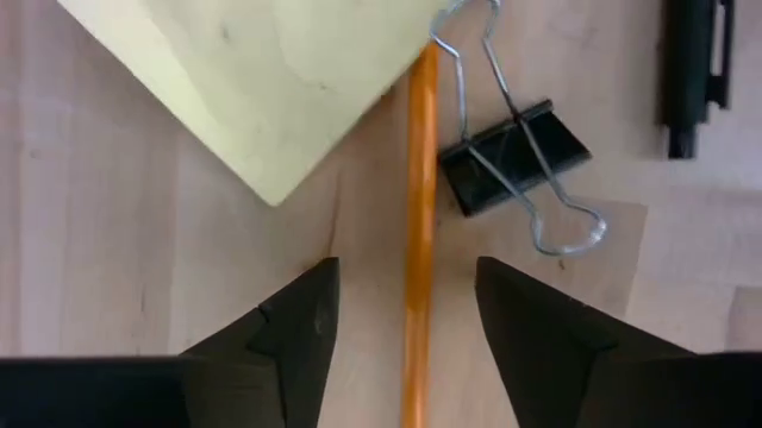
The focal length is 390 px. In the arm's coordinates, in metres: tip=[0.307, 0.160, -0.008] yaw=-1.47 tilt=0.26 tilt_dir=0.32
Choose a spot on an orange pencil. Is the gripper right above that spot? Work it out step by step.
Orange pencil: at (416, 214)
Spot straight below the gripper: (416, 277)
Gap right in the image ≈ 0.000 m
Gap up in the image ≈ 0.018 m
Image right, in the arm's axes = (cos(yaw), sin(yaw)) = (cos(-1.47), sin(-1.47)) = (0.101, -0.995)
Image up, in the arm's axes = (-sin(yaw), cos(yaw)) = (0.995, 0.101)
Move = gap right × image right + gap up × image up = 0.000 × (0.101, -0.995) + 0.018 × (0.995, 0.101) = (0.018, 0.002) m
Target = tip + move = (0.307, 0.160) + (0.018, 0.002) = (0.325, 0.162) m
Distance to move = √(0.018² + 0.002²) = 0.018 m
Lined up (within 0.02 m)? 0.018 < 0.02, so yes
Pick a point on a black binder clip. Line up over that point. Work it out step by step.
Black binder clip: at (512, 155)
Spot straight below the gripper: (416, 277)
Gap right in the image ≈ 0.025 m
Gap up in the image ≈ 0.035 m
Image right, in the arm's axes = (cos(yaw), sin(yaw)) = (cos(-1.47), sin(-1.47)) = (0.101, -0.995)
Image up, in the arm's axes = (-sin(yaw), cos(yaw)) = (0.995, 0.101)
Move = gap right × image right + gap up × image up = 0.025 × (0.101, -0.995) + 0.035 × (0.995, 0.101) = (0.037, -0.021) m
Target = tip + move = (0.307, 0.160) + (0.037, -0.021) = (0.344, 0.139) m
Distance to move = √(0.037² + (-0.021)²) = 0.043 m
Lined up before the move (within 0.02 m)? 0.043 ≥ 0.02, so no
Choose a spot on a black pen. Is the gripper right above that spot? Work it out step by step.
Black pen: at (698, 71)
Spot straight below the gripper: (416, 277)
Gap right in the image ≈ 0.072 m
Gap up in the image ≈ 0.056 m
Image right, in the arm's axes = (cos(yaw), sin(yaw)) = (cos(-1.47), sin(-1.47)) = (0.101, -0.995)
Image up, in the arm's axes = (-sin(yaw), cos(yaw)) = (0.995, 0.101)
Move = gap right × image right + gap up × image up = 0.072 × (0.101, -0.995) + 0.056 × (0.995, 0.101) = (0.063, -0.066) m
Target = tip + move = (0.307, 0.160) + (0.063, -0.066) = (0.370, 0.094) m
Distance to move = √(0.063² + (-0.066)²) = 0.091 m
Lined up (within 0.02 m)? 0.091 ≥ 0.02, so no
